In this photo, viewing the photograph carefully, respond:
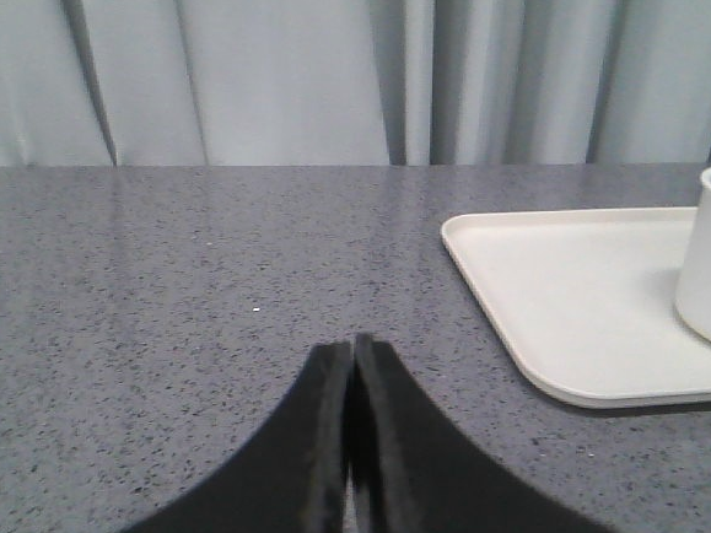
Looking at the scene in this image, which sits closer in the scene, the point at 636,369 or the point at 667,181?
the point at 636,369

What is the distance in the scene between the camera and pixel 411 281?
16.07 inches

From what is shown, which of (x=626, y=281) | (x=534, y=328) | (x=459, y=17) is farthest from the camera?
(x=459, y=17)

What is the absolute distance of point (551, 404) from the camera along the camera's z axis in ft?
0.996

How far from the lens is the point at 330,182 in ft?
1.886

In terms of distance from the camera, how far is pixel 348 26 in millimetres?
548

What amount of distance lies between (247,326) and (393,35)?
34.5cm

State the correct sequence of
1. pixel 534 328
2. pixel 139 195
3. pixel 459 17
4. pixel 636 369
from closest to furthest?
1. pixel 636 369
2. pixel 534 328
3. pixel 139 195
4. pixel 459 17

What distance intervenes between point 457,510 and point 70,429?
10.41 inches

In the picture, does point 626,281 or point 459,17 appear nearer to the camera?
point 626,281

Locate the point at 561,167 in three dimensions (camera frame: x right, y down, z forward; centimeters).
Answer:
(21.4, -10.3, 62.5)

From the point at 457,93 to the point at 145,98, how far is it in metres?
0.305

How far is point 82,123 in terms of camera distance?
1.868 feet

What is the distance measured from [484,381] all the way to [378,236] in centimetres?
18.2

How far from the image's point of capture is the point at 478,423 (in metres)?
0.291

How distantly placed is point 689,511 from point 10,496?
27.4cm

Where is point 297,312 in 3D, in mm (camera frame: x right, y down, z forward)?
(-36, 28, 372)

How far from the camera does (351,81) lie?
1.888 feet

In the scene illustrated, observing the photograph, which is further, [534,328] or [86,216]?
[86,216]

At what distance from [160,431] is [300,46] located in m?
0.393

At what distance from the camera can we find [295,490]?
6.9cm

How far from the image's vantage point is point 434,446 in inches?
3.11

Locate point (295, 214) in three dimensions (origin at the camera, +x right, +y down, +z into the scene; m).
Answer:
(-0.051, -0.044, 0.507)
